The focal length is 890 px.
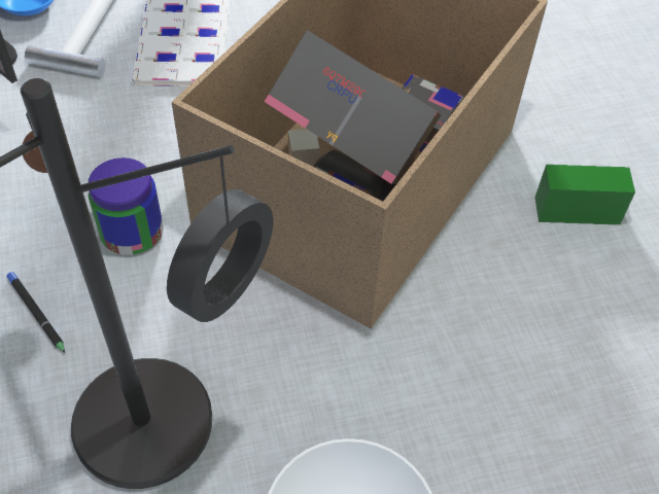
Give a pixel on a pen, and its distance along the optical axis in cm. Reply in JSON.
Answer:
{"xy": [36, 311], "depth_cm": 102.0}

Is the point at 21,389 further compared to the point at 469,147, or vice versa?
the point at 469,147

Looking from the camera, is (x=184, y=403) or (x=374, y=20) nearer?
(x=184, y=403)

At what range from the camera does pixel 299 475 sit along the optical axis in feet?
2.914

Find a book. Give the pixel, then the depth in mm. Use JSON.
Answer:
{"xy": [179, 41], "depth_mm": 1299}

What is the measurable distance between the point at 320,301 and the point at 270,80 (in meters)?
0.278

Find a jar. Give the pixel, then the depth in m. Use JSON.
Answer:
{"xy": [126, 208], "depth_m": 1.012}

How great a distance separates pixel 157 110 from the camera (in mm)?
1230

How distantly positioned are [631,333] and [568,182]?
0.643 ft

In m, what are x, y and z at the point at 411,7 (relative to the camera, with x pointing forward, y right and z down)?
(1.163, 0.107, -0.313)

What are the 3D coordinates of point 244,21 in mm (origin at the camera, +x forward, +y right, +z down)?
(1348, -129, -342)

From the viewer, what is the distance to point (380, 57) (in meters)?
1.258

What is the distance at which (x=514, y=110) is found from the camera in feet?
3.854

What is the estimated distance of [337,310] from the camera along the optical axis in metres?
1.044

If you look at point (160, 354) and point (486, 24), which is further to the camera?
point (486, 24)

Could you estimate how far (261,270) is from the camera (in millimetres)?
1075

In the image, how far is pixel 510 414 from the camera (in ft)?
3.185

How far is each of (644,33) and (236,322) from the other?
78.8 centimetres

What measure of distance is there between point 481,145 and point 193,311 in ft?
1.757

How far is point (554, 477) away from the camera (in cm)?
92.9
